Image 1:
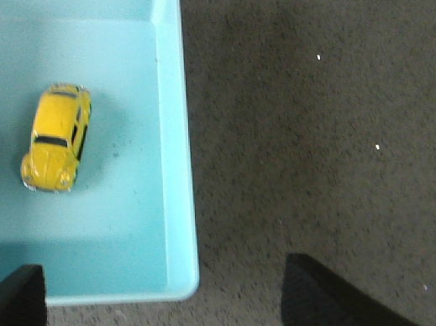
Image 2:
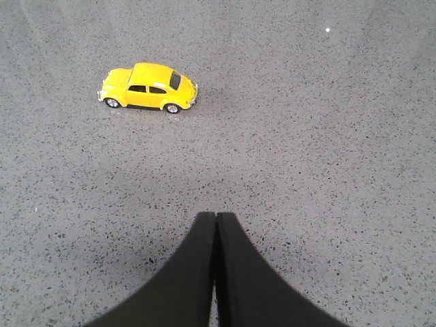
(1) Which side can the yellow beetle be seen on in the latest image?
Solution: left
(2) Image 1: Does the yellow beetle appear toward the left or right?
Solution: left
